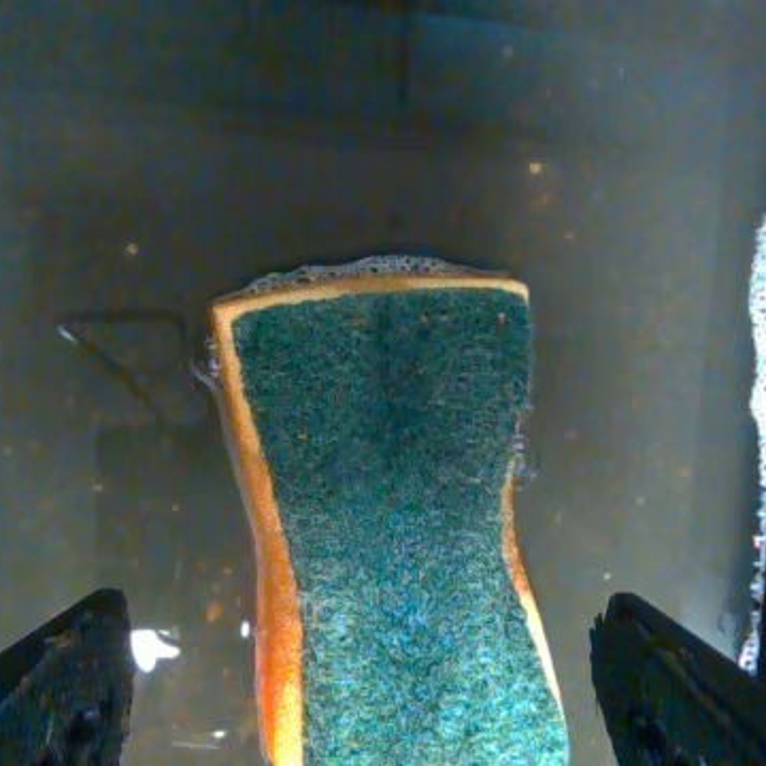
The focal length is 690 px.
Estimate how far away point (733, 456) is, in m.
0.15
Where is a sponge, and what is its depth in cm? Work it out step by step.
Position in the image: (371, 352)
Edge pixels: (255, 530), (511, 507)
Size in pixels = √((511 − 255)² + (530 − 507)²) = 257 px
Real size ≈ 4.4 cm
Distance = focal length × real size ÷ size in pixels = 690 × 4.4 ÷ 257 = 11.8 cm
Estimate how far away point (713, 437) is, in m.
0.15
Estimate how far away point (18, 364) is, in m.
0.13
